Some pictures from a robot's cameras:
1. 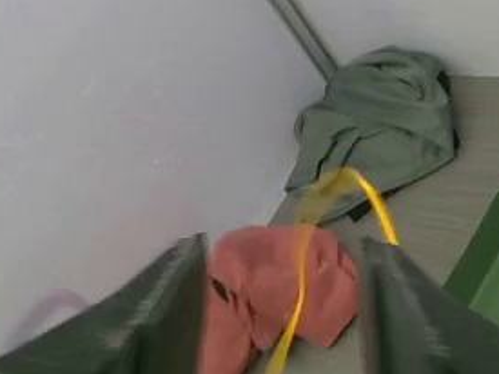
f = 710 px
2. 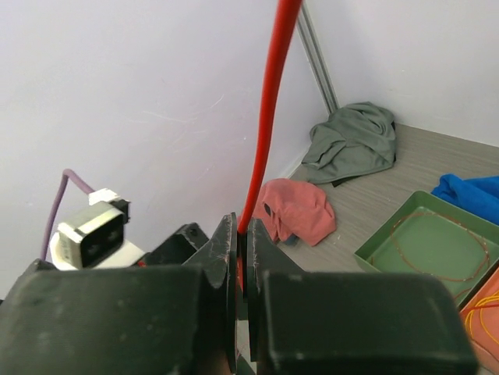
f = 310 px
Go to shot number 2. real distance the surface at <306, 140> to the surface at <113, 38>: 0.610 metres
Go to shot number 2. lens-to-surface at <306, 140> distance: 0.974 metres
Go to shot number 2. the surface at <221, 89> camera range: 0.739 metres
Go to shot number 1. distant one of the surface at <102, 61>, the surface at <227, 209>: the surface at <227, 209>
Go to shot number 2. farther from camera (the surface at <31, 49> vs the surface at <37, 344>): the surface at <31, 49>
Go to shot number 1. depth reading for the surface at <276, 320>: 0.794 metres
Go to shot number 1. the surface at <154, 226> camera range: 0.956 metres
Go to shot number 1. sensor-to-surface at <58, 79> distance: 0.845 metres
